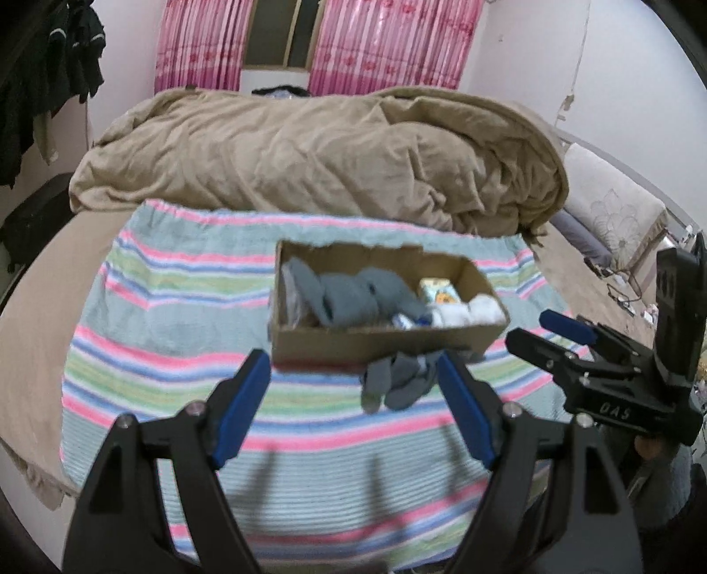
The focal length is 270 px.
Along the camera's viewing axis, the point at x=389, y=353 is 0.258 m out.
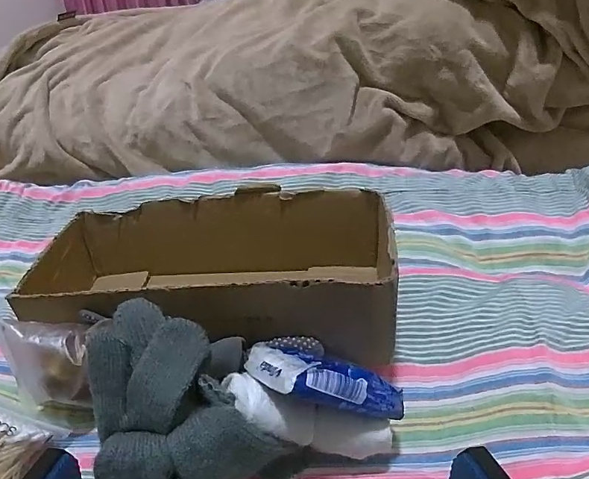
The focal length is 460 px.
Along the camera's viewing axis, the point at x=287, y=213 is 0.355 m out.
